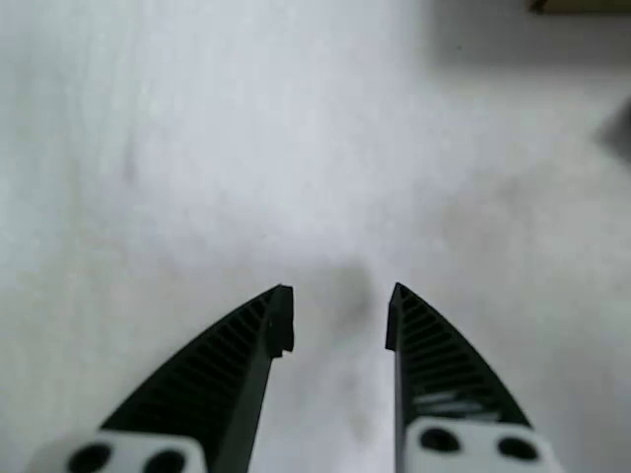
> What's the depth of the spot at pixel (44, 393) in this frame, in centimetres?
13.7
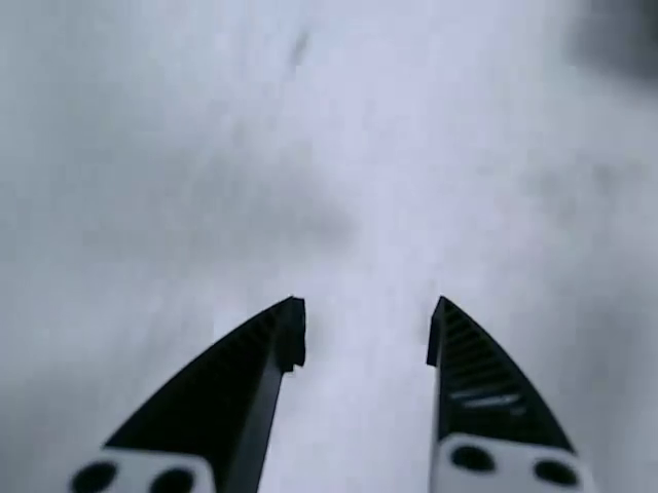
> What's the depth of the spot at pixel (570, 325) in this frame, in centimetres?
16.6
